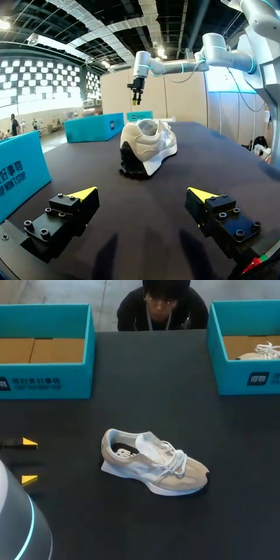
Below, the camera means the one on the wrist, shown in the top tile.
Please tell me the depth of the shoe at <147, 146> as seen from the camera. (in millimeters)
273
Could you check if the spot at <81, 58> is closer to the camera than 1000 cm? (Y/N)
Y
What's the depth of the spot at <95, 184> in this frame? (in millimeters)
255
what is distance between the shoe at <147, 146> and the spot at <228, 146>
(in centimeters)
35.9
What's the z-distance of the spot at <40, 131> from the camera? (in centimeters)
469.1
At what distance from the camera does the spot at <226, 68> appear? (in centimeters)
138.7
